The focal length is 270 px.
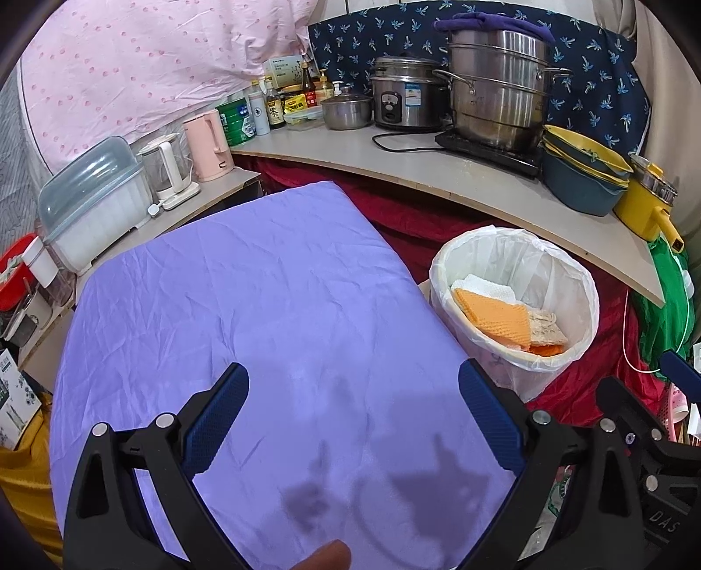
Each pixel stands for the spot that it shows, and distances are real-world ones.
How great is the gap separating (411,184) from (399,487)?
498 millimetres

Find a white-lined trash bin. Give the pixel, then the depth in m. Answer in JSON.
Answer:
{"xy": [583, 281], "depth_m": 0.289}

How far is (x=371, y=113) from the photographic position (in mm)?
819

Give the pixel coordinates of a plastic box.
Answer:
[92, 202]

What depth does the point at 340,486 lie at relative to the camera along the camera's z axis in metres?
0.191

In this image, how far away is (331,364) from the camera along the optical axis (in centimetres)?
28.3

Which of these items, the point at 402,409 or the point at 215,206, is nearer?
the point at 402,409

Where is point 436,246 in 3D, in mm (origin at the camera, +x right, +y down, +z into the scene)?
(202, -92, 619)

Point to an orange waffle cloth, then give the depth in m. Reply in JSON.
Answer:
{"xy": [493, 318], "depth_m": 0.285}

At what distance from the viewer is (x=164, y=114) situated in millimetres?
662

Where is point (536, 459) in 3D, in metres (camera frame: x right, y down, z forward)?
(0.048, 0.046, 0.046)

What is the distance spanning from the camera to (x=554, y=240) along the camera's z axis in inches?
14.15

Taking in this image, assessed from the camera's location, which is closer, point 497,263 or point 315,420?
point 315,420

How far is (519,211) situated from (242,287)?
0.484 m

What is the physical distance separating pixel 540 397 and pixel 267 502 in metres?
0.780

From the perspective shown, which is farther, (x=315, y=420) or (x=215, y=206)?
(x=215, y=206)

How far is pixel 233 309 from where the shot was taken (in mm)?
344

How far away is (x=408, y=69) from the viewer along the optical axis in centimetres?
61.2

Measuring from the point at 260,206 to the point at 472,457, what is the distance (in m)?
0.571

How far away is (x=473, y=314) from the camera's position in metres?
0.275

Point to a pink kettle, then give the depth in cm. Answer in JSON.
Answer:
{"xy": [208, 145], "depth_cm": 71.9}
